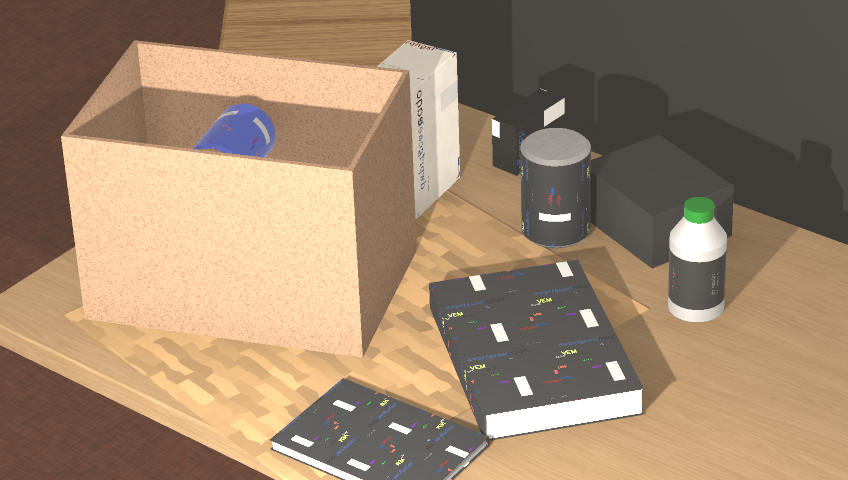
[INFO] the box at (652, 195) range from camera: 8.7 feet
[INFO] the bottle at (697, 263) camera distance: 8.3 feet
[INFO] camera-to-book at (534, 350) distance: 8.1 feet
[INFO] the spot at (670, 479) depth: 7.7 feet
